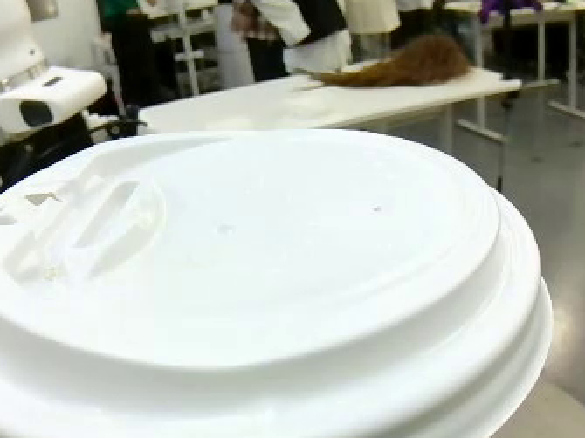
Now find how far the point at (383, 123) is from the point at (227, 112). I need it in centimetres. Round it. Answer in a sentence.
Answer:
Taking depth into account, the point at (227, 112) and the point at (383, 123) are 46 centimetres apart.
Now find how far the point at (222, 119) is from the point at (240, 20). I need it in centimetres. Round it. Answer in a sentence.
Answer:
Taking depth into account, the point at (240, 20) and the point at (222, 119) are 171 centimetres apart.
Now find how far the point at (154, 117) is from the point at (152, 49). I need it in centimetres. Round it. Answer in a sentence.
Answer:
Taking depth into account, the point at (152, 49) and the point at (154, 117) are 271 centimetres apart.
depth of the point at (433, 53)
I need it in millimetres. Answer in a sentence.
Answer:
Seen from the camera, the point at (433, 53) lies at a depth of 2031 millimetres.
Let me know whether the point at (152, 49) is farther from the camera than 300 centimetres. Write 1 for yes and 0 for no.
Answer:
1
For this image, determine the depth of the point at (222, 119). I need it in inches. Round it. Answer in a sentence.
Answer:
Along the camera's viewing axis, the point at (222, 119) is 71 inches out.
